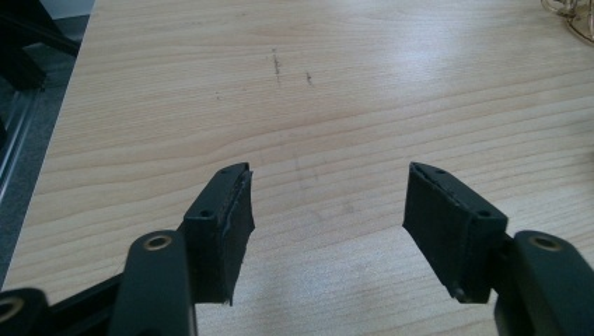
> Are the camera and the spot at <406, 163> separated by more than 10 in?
No.
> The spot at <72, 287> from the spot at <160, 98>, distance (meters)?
0.123 m.
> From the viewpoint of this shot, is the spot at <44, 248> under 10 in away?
Yes.
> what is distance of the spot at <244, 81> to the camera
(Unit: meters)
0.212 m.
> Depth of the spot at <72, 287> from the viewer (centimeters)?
13.8 cm.
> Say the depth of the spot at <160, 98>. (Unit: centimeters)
20.6 cm.
